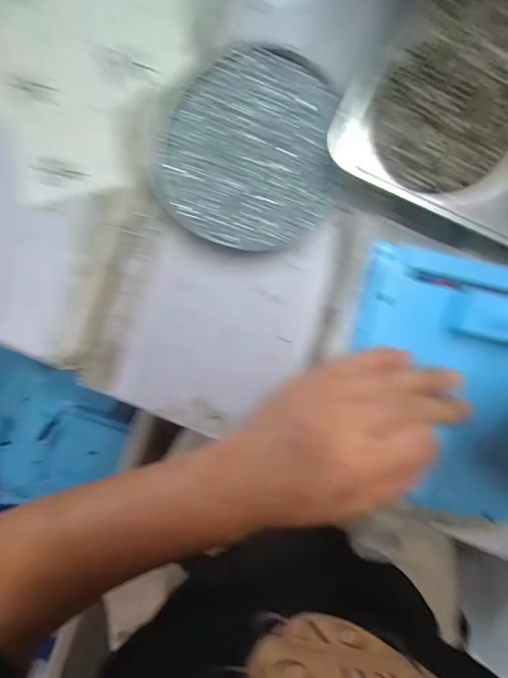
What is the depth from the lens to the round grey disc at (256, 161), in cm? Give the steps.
Opposite edges: (246, 44), (245, 252)
True span across the view ~ 14.8 cm
Span in pixels = sqrt((246 - 245)**2 + (252 - 44)**2) = 208 px
Focal length ~ 380 px
Depth = focal length * true span / span in pixels = 380 * 14.8 / 208 = 27.0 cm
